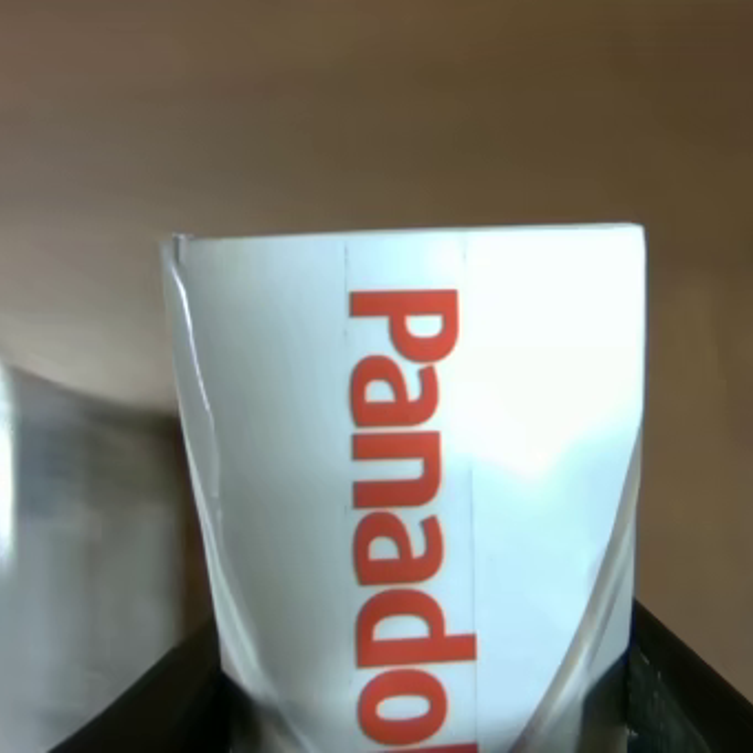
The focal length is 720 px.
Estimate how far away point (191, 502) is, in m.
0.256
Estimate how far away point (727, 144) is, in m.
0.249
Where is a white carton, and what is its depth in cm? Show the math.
Pixel: (407, 363)
Edges: (198, 499), (637, 486)
Size in the image = sqrt((637 - 198)**2 + (499 - 486)**2) = 439 px
Physical size ~ 4.5 cm
Depth = focal length * physical size / size in the image = 720 * 4.5 / 439 = 7.4 cm
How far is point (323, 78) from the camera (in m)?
0.279
